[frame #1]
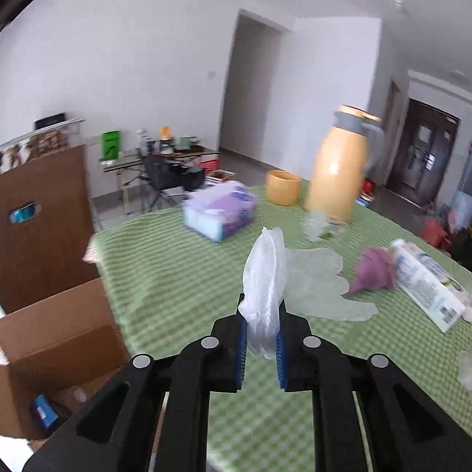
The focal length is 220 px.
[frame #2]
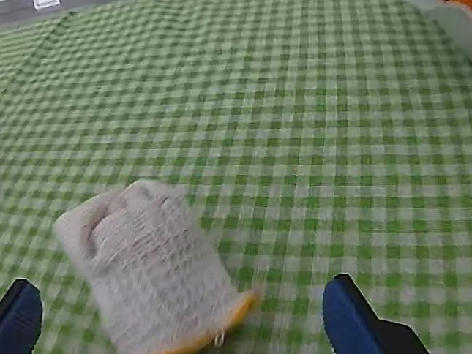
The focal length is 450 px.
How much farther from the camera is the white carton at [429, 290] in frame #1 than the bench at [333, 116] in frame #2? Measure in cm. 6.5 cm
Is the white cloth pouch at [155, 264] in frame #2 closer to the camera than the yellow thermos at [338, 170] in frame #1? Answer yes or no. yes
